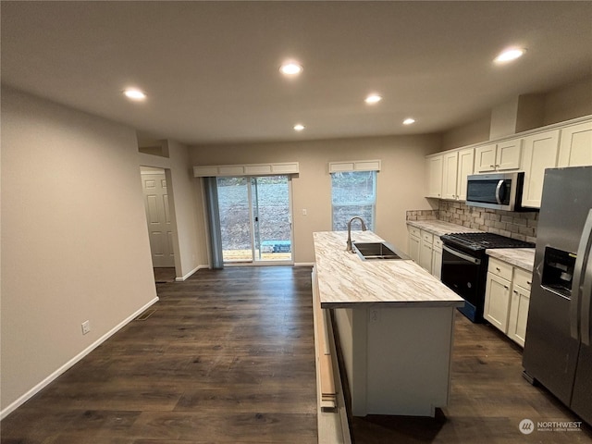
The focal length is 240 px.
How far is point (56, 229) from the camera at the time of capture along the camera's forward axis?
7.31ft

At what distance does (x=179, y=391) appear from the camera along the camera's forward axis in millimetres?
1979

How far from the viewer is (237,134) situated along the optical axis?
12.9ft

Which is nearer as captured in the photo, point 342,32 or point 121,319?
point 342,32

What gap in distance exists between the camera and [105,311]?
2752 millimetres

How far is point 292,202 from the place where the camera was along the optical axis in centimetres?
486

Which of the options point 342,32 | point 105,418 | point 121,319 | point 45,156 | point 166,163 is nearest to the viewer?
point 342,32

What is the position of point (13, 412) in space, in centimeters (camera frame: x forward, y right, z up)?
(183, -216, -145)

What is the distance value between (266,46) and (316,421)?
2.52 m

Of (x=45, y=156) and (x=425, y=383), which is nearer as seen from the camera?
(x=425, y=383)

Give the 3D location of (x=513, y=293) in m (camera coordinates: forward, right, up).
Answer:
(2.23, 2.03, -0.67)

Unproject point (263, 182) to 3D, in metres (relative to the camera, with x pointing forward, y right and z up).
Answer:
(4.95, -0.68, 0.81)

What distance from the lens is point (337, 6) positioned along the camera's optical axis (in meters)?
1.17

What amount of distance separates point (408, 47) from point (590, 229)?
1.53 m

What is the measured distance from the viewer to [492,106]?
286 cm

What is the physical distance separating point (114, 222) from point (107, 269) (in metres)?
0.56

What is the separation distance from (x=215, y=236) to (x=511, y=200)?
475cm

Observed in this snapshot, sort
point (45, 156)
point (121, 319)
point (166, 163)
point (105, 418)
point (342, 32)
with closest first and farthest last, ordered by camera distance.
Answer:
point (342, 32)
point (105, 418)
point (45, 156)
point (121, 319)
point (166, 163)

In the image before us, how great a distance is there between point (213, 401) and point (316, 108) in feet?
9.73

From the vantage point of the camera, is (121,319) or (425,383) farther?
(121,319)

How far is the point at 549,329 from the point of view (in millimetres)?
1699

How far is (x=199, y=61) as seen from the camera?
1645mm

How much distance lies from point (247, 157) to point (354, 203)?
2.33 metres
